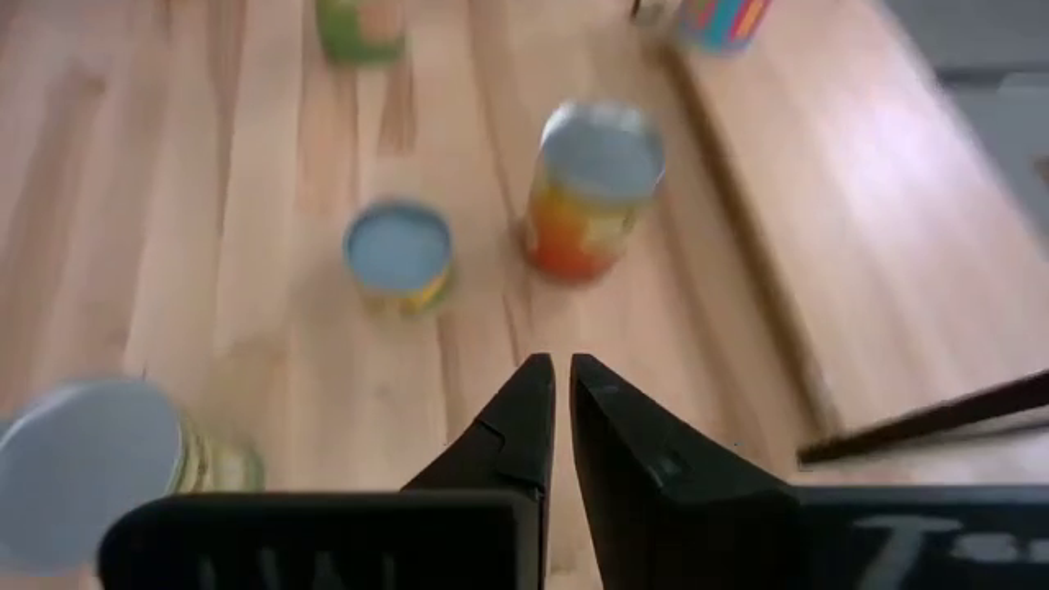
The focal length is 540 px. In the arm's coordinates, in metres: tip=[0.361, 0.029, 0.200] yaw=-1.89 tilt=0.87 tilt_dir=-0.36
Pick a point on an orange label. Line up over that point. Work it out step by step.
Orange label: at (574, 236)
Spot straight below the gripper: (520, 514)
Offset right in the picture ≈ 0.026 m
Offset up in the picture ≈ 0.135 m
Picture right, in the arm's axes = (cos(yaw), sin(yaw)) = (cos(-1.89), sin(-1.89)) = (-0.314, -0.949)
Picture up, in the arm's axes = (-sin(yaw), cos(yaw)) = (0.949, -0.314)
Move = offset right * picture right + offset up * picture up = 0.026 * (-0.314, -0.949) + 0.135 * (0.949, -0.314) = (0.120, -0.067) m
Target = tip + move = (0.361, 0.029) + (0.120, -0.067) = (0.481, -0.038) m
Distance to move = sqrt(0.120^2 + (-0.067)^2) = 0.137 m
Lined up before the move (within 0.02 m)? 0.137 >= 0.02, so no
